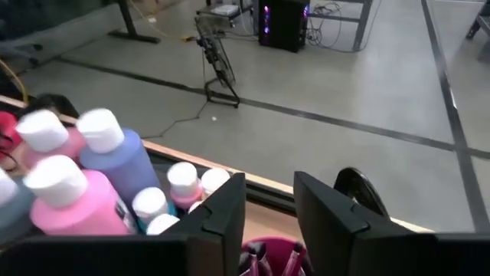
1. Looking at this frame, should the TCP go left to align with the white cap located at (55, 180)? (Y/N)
Y
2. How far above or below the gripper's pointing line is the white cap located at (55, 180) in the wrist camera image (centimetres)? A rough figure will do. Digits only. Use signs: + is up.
-2
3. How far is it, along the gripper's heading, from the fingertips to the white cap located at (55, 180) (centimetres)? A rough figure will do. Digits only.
4
